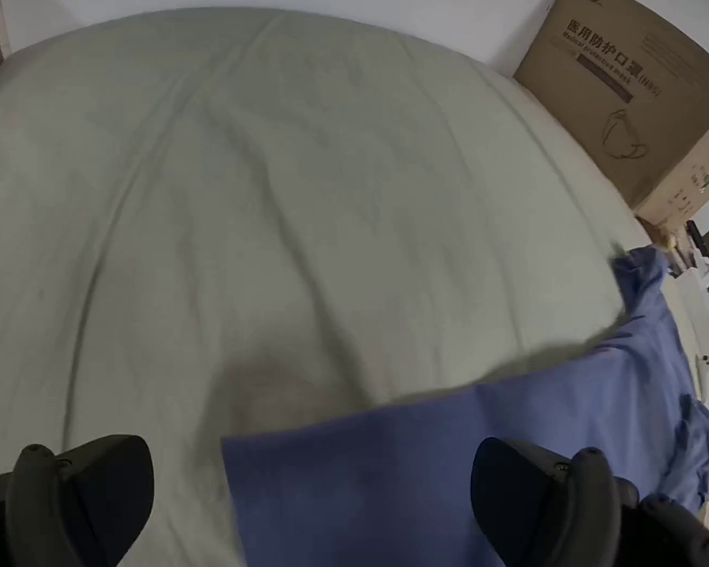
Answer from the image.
camera proximity point (x=536, y=426) vs point (x=52, y=283) - point (x=52, y=283)
depth reading for point (x=309, y=389) - 133 millimetres
measured depth of point (x=335, y=408) - 133 millimetres
depth reading for point (x=368, y=482) - 116 millimetres
